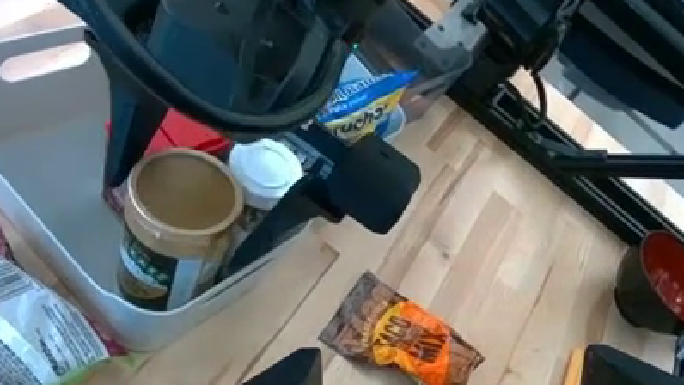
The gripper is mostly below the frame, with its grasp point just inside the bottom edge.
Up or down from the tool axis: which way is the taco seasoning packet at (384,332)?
Down.
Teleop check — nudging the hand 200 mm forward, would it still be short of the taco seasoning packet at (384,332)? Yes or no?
Yes.
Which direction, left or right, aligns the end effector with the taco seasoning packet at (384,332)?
Left.
